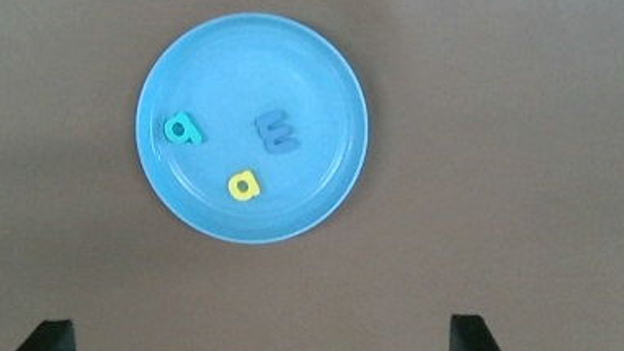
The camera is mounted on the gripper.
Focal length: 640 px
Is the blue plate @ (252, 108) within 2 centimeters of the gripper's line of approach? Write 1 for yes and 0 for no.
0

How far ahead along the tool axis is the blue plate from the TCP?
Approximately 39.5 centimeters.

